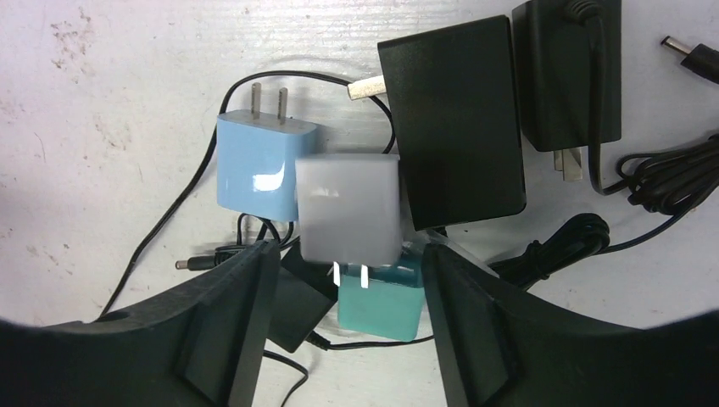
From the camera's point of view, how much farther is the surface at (448,206) than the surface at (460,306)? Use metres. Tell me briefly. -> 0.043 metres more distance.
Need the farther of the surface at (610,261) and the surface at (696,106) from the camera. Tell me briefly. -> The surface at (610,261) is further.
Depth estimate for the surface at (323,86), please. Use metres. Tell me briefly. -> Roughly 0.167 metres.
Q: distance between the surface at (448,206) and the surface at (460,306)? Use metres. Tell me briefly. -> Best guess: 0.051 metres.
Looking at this photo, what's the depth of the surface at (246,71)? Use metres. Tell me briefly. -> I'd say 0.173 metres.
what is distance of the surface at (535,158) to the camera
Use metres. Tell me briefly. -> Its depth is about 0.158 metres.
